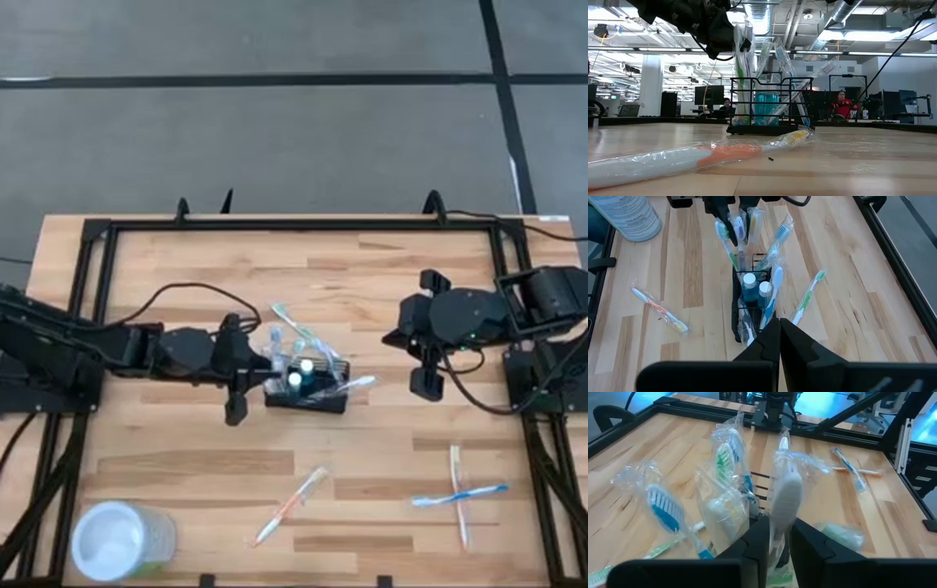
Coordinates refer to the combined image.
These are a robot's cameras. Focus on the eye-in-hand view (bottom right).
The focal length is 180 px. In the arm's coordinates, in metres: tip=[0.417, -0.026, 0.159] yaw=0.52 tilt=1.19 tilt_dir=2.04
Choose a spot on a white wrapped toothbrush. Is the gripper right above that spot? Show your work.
White wrapped toothbrush: pixel (784, 495)
Going straight down, the gripper lands at: (779, 522)
Gap right in the picture ≈ -0.004 m
Gap up in the picture ≈ -0.008 m, after correcting for the viewing angle (in raw pixels, the point is above the landing spot)
Picture right, in the arm's axes = (cos(yaw), sin(yaw)) = (cos(0.52), sin(0.52)) = (0.868, 0.497)
Picture up, in the arm's axes = (-sin(yaw), cos(yaw)) = (-0.497, 0.868)
Move = gap right × picture right + gap up × picture up = -0.004 × (0.868, 0.497) + (-0.008) × (-0.497, 0.868) = (0.001, -0.009) m
Target = tip + move = (0.417, -0.026) + (0.001, -0.009) = (0.418, -0.035) m
Distance to move = √(0.001² + (-0.009)²) = 0.009 m
Lined up (within 0.02 m)? 0.009 < 0.02, so yes
